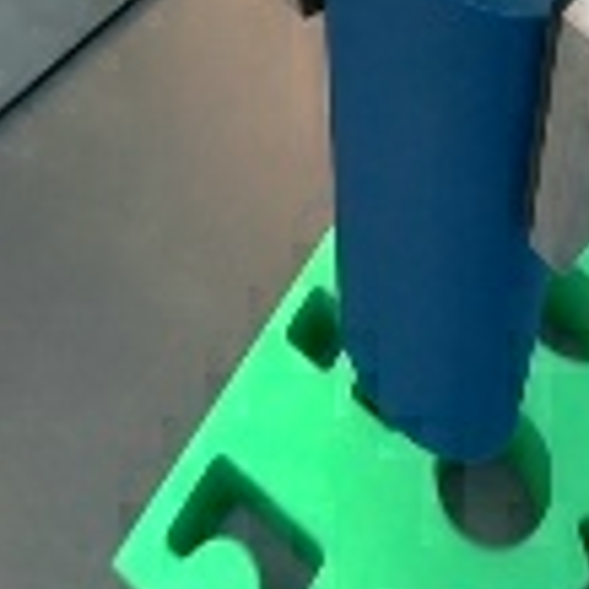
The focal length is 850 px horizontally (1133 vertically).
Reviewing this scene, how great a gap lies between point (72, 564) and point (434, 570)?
181 millimetres

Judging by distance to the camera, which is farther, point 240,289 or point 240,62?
point 240,62

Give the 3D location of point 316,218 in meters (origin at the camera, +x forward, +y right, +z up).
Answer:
(0.489, 0.014, 0.033)

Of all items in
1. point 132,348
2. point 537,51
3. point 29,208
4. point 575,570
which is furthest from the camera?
point 29,208

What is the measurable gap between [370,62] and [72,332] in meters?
0.370

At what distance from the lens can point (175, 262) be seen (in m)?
0.488

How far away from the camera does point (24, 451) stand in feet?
1.495

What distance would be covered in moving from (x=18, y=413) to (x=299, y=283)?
16.1cm

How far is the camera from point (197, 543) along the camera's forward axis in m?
0.409

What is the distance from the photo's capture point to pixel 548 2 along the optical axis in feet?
0.381

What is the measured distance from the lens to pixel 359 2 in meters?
0.130

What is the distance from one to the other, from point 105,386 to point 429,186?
1.144ft

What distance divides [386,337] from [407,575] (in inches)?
8.20

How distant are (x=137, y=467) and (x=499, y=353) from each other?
0.307 metres

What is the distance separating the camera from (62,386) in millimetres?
467

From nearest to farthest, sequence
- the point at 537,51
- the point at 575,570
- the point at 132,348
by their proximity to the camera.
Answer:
the point at 537,51, the point at 575,570, the point at 132,348

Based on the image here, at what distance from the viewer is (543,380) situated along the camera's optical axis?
38.4 cm

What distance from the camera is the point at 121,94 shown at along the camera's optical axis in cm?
53.6

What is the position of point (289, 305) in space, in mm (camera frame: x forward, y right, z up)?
(413, -1, -4)

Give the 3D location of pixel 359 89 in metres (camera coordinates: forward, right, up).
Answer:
(0.140, 0.011, 0.026)

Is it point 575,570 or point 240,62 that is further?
point 240,62

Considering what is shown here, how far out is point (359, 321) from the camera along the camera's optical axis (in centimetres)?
17.7

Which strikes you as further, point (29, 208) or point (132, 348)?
point (29, 208)
